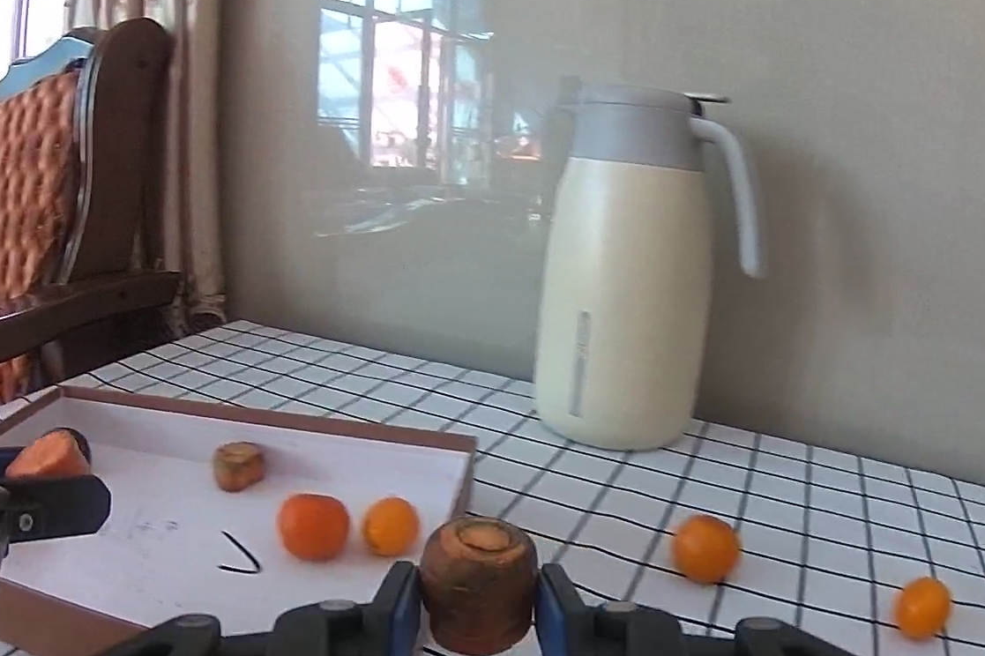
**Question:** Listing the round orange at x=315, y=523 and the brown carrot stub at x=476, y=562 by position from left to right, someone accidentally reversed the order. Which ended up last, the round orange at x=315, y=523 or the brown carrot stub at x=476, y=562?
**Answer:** The round orange

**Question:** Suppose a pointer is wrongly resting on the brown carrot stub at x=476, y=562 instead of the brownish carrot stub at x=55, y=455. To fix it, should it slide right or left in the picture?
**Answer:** Left

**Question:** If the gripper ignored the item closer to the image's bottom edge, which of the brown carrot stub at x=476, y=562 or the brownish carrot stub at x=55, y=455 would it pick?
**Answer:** The brownish carrot stub

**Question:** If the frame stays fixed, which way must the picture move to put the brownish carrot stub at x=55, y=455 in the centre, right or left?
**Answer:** Right

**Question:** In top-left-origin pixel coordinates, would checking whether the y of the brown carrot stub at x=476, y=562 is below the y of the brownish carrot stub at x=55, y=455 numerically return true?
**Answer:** No

